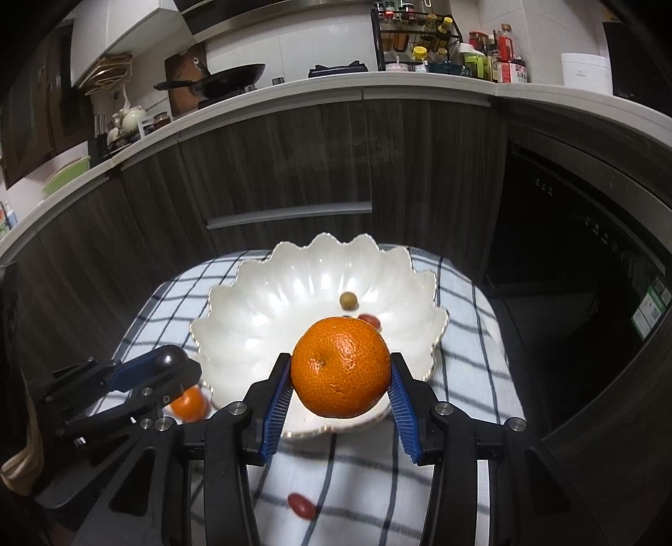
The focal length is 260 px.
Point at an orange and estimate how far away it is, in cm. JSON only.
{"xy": [340, 368], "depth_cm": 9.6}
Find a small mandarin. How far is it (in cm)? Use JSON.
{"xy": [189, 403], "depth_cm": 22.9}
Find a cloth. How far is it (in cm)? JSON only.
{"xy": [475, 328], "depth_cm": 28.8}
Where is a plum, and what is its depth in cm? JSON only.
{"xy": [170, 357], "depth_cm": 14.2}
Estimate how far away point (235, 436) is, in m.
0.065
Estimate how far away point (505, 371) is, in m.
0.237
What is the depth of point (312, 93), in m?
0.531
